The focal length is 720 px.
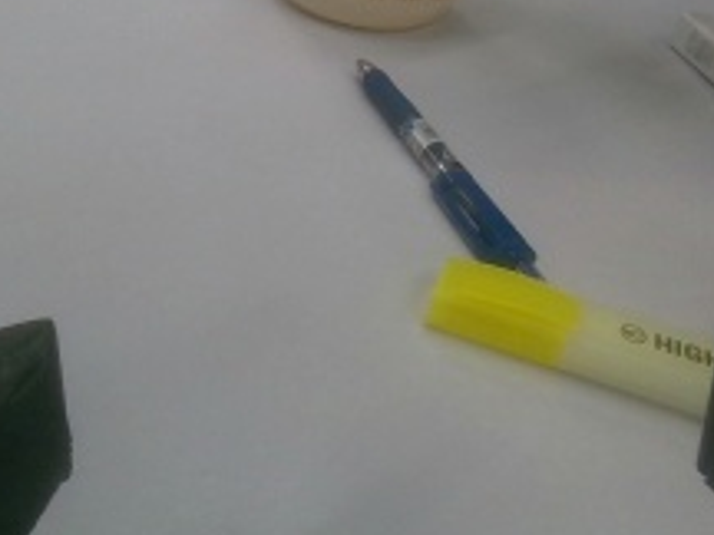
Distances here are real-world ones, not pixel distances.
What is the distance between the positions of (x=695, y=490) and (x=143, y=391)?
0.472 ft

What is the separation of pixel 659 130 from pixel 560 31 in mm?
106

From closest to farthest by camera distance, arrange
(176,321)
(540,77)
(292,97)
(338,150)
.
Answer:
(176,321) < (338,150) < (292,97) < (540,77)

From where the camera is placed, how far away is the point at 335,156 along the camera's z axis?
0.28 meters

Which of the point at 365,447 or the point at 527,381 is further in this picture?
the point at 527,381

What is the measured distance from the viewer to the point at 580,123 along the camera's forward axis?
0.34m

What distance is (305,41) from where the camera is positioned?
0.35 m

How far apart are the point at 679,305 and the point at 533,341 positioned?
0.07 metres

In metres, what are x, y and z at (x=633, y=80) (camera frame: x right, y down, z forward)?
(0.141, -0.096, 0.382)

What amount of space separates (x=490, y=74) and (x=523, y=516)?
24.3 cm

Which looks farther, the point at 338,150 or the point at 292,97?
the point at 292,97

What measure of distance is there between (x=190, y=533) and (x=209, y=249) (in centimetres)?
9.7

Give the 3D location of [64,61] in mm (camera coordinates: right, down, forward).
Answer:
(-123, -86, 297)

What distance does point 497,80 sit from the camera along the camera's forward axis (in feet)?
1.16

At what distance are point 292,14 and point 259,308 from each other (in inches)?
8.49

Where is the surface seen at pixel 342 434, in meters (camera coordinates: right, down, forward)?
(-0.004, 0.042, 0.179)

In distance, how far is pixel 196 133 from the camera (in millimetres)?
273

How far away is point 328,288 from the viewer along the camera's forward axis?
220mm

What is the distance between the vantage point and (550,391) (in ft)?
0.67

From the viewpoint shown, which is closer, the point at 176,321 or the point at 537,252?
the point at 176,321

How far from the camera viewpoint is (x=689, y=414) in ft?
0.67

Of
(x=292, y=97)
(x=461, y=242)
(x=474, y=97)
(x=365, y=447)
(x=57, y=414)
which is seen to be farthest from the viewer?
(x=474, y=97)

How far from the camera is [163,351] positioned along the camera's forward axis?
19.0 centimetres
